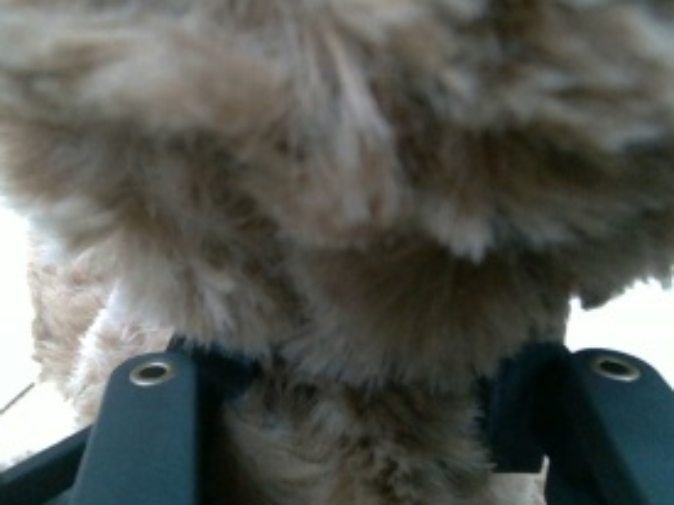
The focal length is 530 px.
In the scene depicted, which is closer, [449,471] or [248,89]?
[248,89]

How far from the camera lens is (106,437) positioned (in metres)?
0.061

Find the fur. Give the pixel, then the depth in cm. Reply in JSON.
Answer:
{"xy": [356, 430], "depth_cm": 7.3}

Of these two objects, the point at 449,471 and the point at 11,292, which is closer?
the point at 449,471

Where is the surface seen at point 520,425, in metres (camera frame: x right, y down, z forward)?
(0.027, 0.025, 0.079)

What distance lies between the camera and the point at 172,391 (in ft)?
0.227

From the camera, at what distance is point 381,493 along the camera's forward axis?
7.3 cm

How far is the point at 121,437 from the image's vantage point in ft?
0.200

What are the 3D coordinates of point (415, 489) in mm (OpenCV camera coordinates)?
(11, 32, 74)

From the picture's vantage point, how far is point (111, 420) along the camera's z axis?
0.209ft

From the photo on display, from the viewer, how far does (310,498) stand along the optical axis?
0.072m

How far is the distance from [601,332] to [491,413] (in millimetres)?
212

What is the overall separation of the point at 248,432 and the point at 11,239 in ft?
0.845

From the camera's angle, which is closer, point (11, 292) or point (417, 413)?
point (417, 413)

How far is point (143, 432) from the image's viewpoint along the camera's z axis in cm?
6.2

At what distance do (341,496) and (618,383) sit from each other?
4.0 centimetres

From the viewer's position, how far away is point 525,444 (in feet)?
0.260

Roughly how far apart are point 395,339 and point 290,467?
23mm
